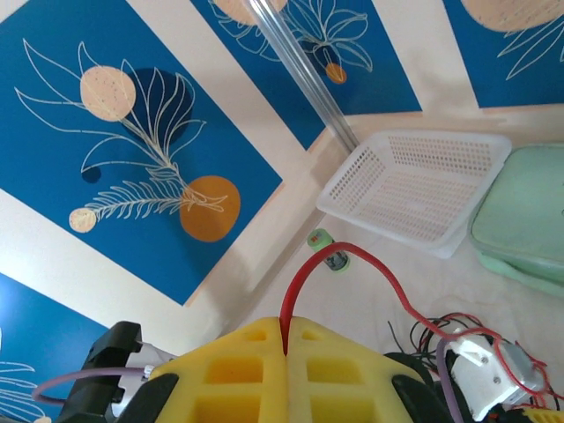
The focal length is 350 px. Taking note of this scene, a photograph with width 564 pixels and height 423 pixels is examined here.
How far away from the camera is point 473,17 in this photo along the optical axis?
0.539 m

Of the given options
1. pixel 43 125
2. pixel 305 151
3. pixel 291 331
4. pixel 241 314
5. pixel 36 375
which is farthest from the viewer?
pixel 305 151

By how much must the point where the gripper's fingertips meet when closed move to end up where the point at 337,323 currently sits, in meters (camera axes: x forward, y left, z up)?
(0.611, -0.114, -0.195)

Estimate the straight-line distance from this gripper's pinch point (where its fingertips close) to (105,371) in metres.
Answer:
0.324

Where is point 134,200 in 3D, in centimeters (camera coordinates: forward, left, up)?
(74.0, 31.3, 2.4)

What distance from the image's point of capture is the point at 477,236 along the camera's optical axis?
21.47 inches

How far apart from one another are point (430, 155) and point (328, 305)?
406mm

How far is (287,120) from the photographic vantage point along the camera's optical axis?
0.914 meters

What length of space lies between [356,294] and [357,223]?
0.151 meters

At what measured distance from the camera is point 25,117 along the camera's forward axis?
0.612 meters

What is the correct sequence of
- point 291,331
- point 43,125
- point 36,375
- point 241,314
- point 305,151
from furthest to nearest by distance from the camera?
point 305,151, point 241,314, point 36,375, point 43,125, point 291,331

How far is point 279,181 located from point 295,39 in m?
0.356

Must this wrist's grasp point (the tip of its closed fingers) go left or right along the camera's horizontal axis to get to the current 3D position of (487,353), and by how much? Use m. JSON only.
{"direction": "right", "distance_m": 0.192}

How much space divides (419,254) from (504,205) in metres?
0.189

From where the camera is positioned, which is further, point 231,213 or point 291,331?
point 231,213

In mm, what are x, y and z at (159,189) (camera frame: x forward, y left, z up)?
(765, 268, 48)

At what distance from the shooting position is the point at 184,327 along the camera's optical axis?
86.2 cm

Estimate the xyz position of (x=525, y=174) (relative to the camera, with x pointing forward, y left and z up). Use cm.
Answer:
(56.2, -40.2, 6.1)

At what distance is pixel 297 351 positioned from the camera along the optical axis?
0.072 m

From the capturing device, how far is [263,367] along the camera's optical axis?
0.221ft

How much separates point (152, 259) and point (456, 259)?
63.5 centimetres

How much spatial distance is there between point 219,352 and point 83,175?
2.362 feet

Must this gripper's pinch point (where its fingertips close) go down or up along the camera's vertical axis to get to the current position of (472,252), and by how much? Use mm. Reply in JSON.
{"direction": "down", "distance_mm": 41}

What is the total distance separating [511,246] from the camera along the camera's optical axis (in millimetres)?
504

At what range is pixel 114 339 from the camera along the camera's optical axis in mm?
352

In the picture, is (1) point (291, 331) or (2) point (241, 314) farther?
(2) point (241, 314)

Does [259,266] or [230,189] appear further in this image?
[259,266]
